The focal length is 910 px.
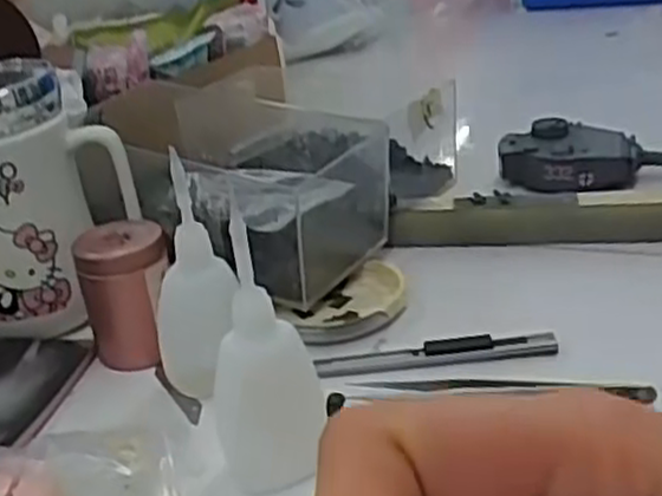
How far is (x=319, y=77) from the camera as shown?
105.3 cm

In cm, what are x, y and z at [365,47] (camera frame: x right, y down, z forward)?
(3.9, -22.2, 100.7)

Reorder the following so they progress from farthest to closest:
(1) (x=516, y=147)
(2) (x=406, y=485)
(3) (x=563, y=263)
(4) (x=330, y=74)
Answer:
1. (4) (x=330, y=74)
2. (1) (x=516, y=147)
3. (3) (x=563, y=263)
4. (2) (x=406, y=485)

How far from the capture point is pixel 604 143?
59.2 cm

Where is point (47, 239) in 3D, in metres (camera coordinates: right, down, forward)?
(-0.147, -0.005, 0.467)

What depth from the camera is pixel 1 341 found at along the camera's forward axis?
1.582 ft

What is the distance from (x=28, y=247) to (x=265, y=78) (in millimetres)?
277

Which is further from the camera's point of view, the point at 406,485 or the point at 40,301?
the point at 40,301

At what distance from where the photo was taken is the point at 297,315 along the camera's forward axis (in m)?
0.475

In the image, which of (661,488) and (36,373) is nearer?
(661,488)

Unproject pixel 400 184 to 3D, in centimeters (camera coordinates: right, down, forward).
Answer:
(4.8, -4.4, 62.8)

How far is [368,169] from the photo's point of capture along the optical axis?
0.519 m

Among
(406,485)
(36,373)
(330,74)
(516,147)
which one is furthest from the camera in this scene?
(330,74)

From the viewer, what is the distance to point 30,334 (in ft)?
1.576

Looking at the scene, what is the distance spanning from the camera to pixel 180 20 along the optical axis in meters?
0.689

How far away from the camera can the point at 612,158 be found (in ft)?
1.906

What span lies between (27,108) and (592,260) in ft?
1.028

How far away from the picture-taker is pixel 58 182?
47.2cm

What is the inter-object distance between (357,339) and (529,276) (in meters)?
0.115

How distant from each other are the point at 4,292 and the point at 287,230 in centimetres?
15.2

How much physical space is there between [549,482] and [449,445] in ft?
0.054

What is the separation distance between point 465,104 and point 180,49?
1.624 ft

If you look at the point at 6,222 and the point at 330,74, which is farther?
the point at 330,74
